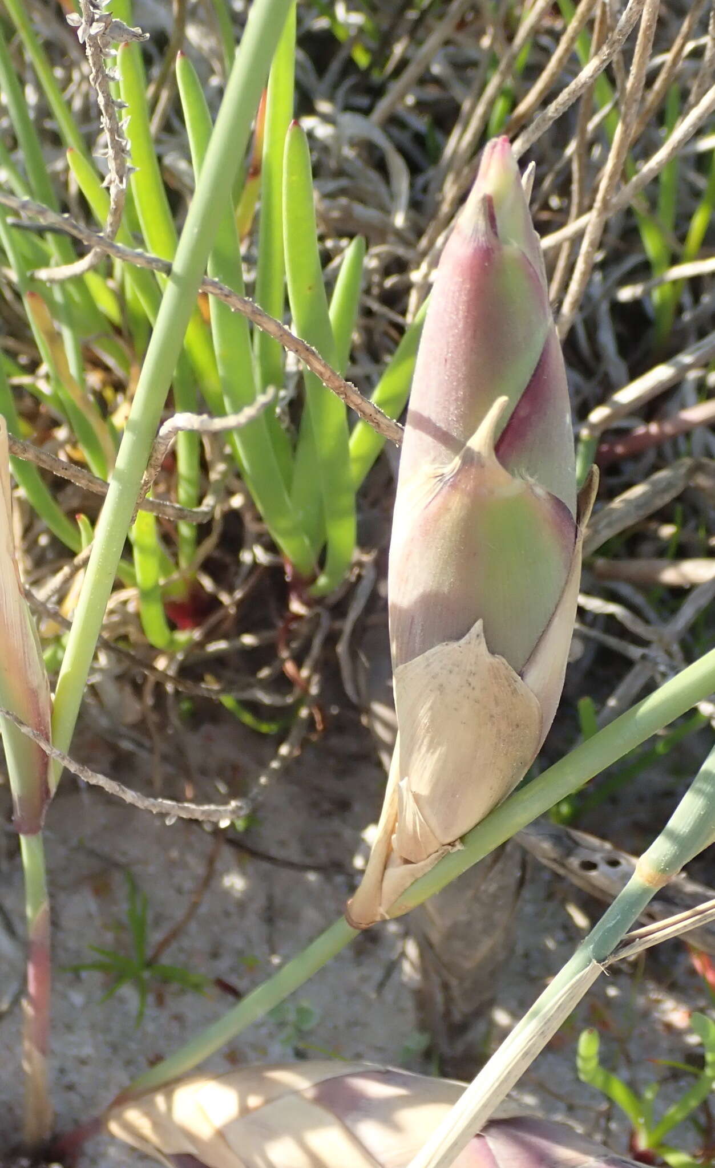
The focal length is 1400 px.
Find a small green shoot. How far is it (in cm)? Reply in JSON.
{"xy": [138, 958], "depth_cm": 10.1}
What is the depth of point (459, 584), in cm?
6.5
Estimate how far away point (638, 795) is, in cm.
11.5
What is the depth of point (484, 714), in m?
0.067
